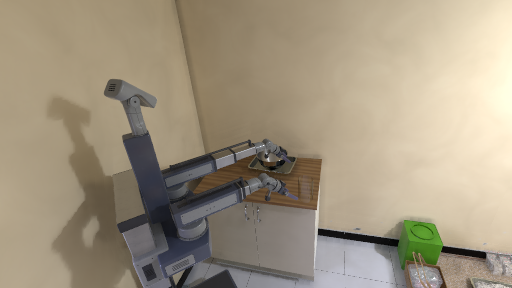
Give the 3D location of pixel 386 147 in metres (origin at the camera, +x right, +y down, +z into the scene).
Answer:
(1.023, 0.027, 2.015)

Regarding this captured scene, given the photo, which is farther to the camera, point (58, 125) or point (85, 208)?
point (85, 208)

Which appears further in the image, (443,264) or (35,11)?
(443,264)

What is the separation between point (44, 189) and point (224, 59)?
1.436 meters

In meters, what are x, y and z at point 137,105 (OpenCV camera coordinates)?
(-0.485, -0.158, 1.052)

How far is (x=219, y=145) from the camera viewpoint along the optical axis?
2.446 meters

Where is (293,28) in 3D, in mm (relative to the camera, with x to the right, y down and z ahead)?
(263, -811, 1804)

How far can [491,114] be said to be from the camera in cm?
171.7

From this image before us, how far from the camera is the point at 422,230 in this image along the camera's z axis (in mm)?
2136

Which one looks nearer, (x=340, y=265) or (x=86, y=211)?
(x=86, y=211)

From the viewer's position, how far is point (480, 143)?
5.963 ft

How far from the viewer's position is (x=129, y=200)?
1131mm

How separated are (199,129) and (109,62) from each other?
3.545ft

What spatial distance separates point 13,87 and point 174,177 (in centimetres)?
76.4

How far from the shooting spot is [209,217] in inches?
81.42

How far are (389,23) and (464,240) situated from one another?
193.4cm

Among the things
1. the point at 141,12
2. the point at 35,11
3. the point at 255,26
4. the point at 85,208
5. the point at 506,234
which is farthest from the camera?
the point at 506,234

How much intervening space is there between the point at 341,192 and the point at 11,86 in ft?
7.428

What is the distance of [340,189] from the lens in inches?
90.78

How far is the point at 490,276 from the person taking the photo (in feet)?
6.828

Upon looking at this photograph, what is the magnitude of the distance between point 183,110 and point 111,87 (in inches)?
44.89

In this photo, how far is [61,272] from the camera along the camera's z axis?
1210 mm

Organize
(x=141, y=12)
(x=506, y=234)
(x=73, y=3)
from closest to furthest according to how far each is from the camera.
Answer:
(x=73, y=3) → (x=141, y=12) → (x=506, y=234)
